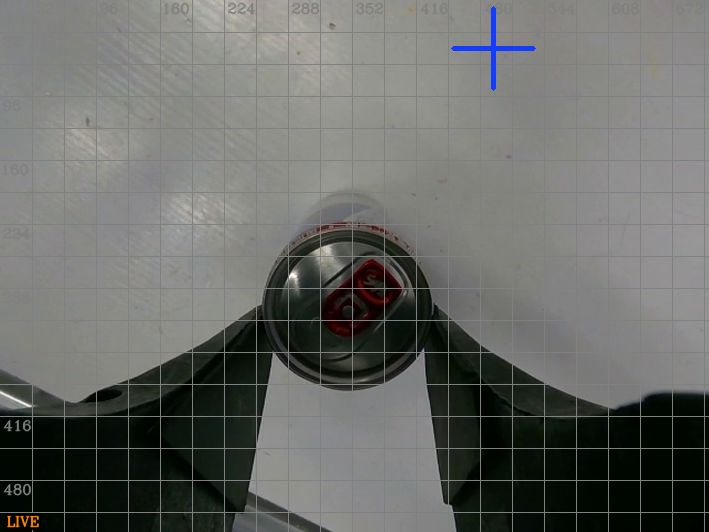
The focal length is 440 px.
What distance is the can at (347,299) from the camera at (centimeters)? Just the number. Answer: 12.9
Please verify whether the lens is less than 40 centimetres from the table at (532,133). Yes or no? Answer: Yes.
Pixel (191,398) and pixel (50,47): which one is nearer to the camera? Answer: pixel (191,398)
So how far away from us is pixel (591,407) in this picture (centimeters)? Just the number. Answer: 7.1
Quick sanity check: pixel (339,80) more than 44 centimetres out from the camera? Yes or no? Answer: No.
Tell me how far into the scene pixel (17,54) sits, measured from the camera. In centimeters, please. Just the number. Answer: 22.4
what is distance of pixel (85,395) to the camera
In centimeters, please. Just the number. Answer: 27.6
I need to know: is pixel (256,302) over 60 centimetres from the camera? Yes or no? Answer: No.
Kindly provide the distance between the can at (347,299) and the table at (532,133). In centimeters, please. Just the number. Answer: 18.3
